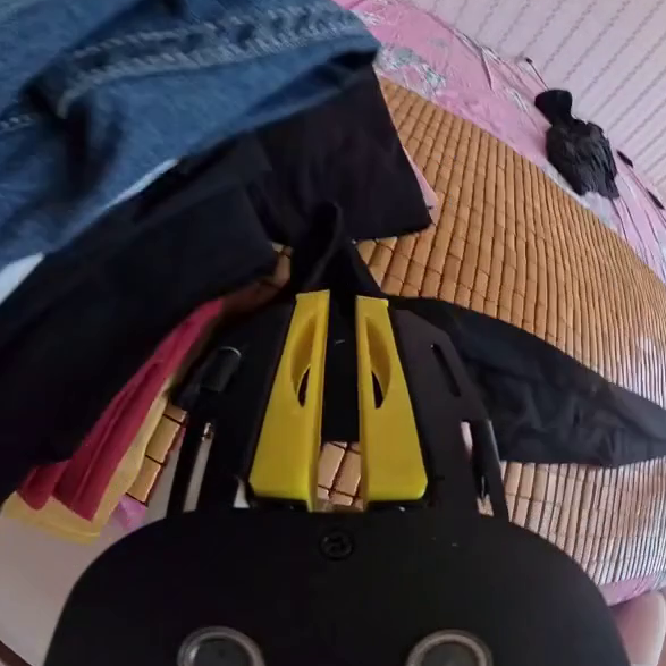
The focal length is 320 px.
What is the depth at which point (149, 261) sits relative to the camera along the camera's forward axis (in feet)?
0.468

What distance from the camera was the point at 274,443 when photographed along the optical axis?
73 millimetres

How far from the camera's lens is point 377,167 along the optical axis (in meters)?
0.365

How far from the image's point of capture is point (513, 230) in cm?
52.2

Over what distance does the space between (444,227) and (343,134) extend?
0.716ft

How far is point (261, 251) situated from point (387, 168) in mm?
274

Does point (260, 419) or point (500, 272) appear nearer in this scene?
point (260, 419)

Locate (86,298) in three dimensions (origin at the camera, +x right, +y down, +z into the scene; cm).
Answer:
(-11.6, -1.2, 12.5)

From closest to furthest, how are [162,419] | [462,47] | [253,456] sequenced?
[253,456]
[162,419]
[462,47]

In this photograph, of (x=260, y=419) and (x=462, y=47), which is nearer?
(x=260, y=419)

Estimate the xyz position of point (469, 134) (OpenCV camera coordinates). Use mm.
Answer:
(326, -469, 623)

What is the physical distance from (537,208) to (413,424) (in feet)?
2.405

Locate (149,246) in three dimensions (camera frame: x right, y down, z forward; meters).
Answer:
(-0.093, -0.041, 0.141)

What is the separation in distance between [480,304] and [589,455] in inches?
12.37

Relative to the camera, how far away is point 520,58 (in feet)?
3.750

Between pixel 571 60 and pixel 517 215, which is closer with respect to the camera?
pixel 517 215

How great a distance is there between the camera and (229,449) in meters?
0.071

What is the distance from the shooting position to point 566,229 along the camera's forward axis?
59.9 cm

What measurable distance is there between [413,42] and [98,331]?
1.313 metres

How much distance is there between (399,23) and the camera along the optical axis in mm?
888

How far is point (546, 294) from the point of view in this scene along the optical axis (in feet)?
1.587

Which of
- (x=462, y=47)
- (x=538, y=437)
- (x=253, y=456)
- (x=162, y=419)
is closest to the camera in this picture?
(x=253, y=456)
